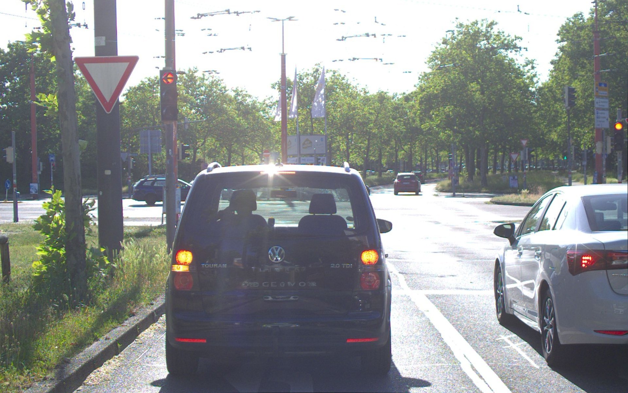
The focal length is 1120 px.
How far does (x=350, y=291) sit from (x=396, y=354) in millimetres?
2093

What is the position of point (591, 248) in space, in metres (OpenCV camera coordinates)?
(2.08, 0.41, 8.35)

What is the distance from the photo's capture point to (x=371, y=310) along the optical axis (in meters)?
7.98

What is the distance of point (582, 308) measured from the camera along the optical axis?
27.3 ft

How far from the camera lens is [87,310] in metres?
11.5

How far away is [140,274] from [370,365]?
6.06 meters

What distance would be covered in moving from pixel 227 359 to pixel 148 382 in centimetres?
62

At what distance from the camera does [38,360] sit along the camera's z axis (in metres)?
8.36

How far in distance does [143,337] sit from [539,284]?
145 inches

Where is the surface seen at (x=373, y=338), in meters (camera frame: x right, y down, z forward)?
(0.44, 1.02, 7.95)

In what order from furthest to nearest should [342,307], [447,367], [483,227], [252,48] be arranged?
1. [483,227]
2. [252,48]
3. [447,367]
4. [342,307]

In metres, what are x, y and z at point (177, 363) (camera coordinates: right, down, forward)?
(-1.01, 1.26, 8.35)

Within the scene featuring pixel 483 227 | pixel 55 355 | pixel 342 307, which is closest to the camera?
pixel 342 307

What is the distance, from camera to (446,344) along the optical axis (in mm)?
10437

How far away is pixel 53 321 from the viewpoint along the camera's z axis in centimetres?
1009

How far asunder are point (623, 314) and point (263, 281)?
2612mm

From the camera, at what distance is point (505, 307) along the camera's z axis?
11896mm

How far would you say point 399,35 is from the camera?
38723mm

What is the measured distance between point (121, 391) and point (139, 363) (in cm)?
129

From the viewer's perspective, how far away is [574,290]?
8.55 metres

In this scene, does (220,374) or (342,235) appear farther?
(342,235)

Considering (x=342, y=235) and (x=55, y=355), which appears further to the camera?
(x=342, y=235)
